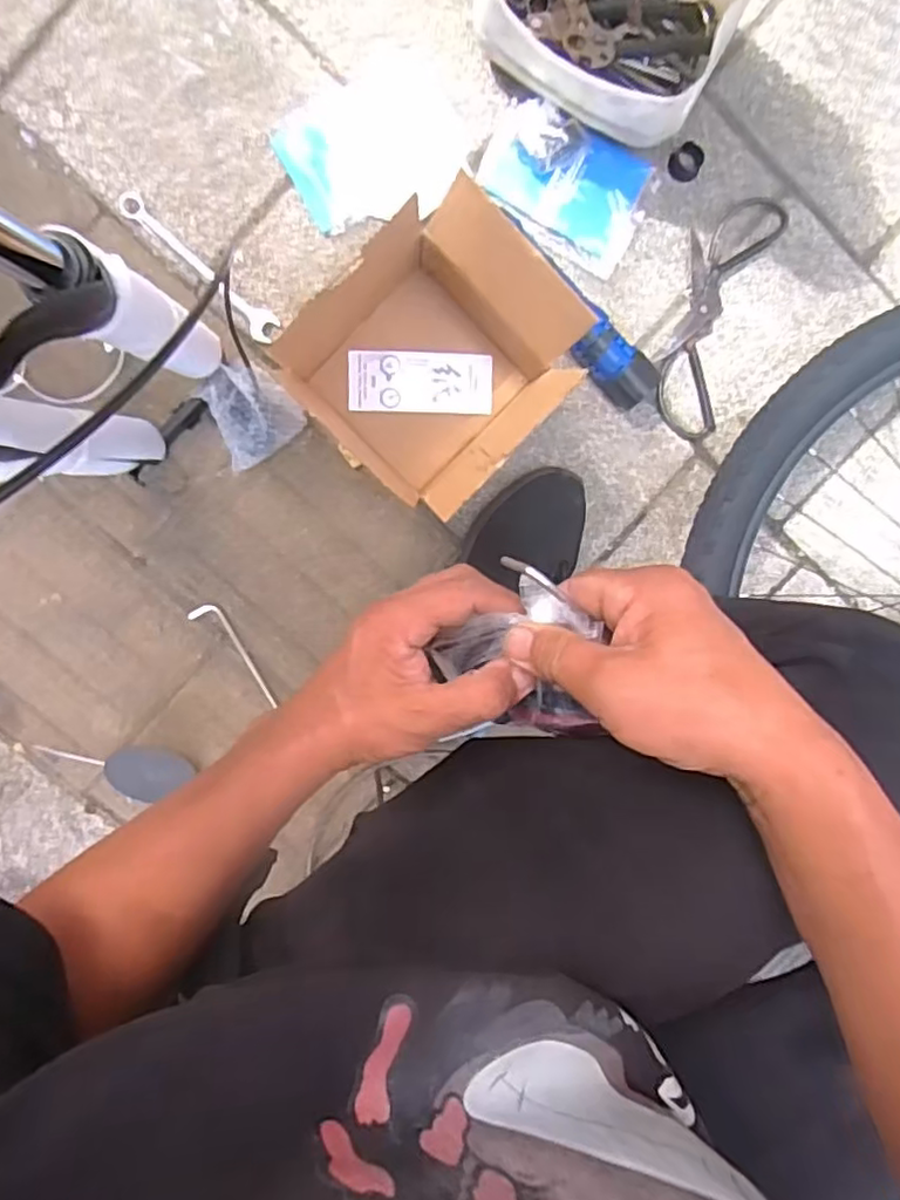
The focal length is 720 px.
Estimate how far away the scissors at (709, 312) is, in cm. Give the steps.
Edges: (762, 197), (677, 436)
Real span across the view: about 26.5 cm
Apparent span = sqrt((762 - 677)^2 + (436 - 197)^2) = 254 px
Depth = focal length * real span / apparent span = 720 * 26.5 / 254 = 75.1 cm
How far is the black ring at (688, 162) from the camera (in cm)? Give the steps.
Edges: (686, 141), (686, 183)
Real span across the view: about 4.2 cm
Apparent span = 183 - 141 = 42 px
Depth = focal length * real span / apparent span = 720 * 4.2 / 42 = 72.0 cm
